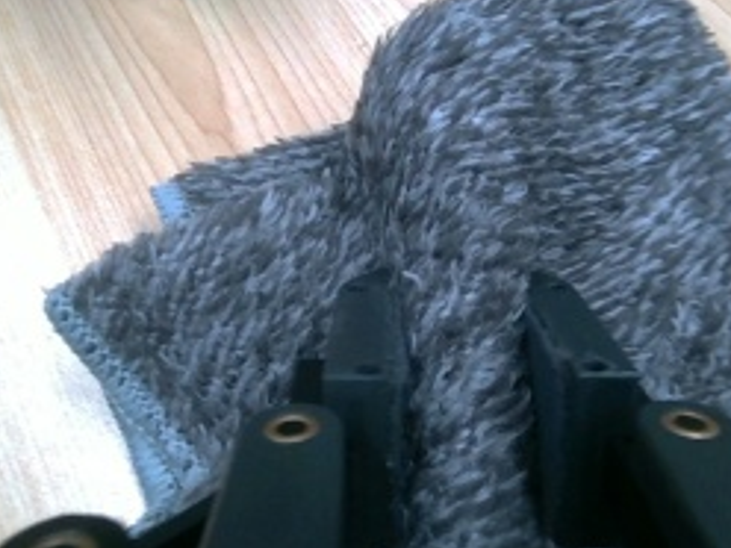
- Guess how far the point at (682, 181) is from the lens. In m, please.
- 0.105 m
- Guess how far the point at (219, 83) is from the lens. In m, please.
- 0.143 m
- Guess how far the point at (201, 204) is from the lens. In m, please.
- 0.104 m
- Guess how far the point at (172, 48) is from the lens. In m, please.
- 0.148 m
